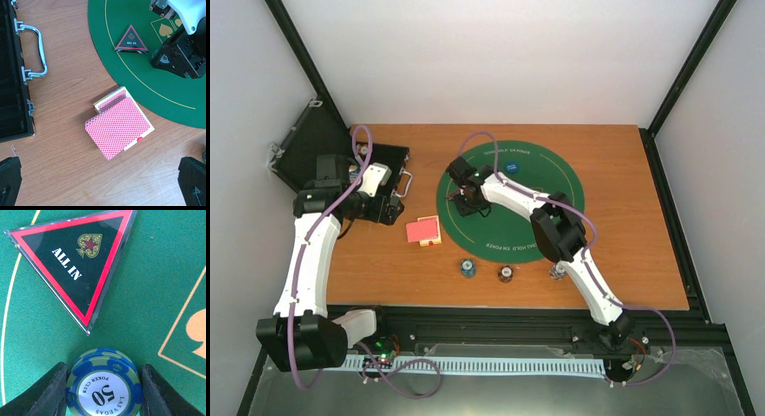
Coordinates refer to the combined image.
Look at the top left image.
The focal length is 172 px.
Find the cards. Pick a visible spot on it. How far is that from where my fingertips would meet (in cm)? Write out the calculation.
Where the fingertips would meet: pixel (99, 167), depth: about 9.5 cm
Cards: pixel (120, 122), depth: about 27.7 cm
Ahead = object depth - fingertip depth = 27.7 - 9.5 = 18.2 cm
Right of the fingertips: about 3.4 cm
Down from the fingertips: about -0.7 cm
Distance = sqrt(ahead^2 + right^2 + down^2) = sqrt(18.2^2 + 3.4^2 + (-0.7)^2) = 18.5 cm
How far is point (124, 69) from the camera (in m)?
0.330
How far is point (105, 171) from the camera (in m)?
0.292
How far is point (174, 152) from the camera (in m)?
0.308
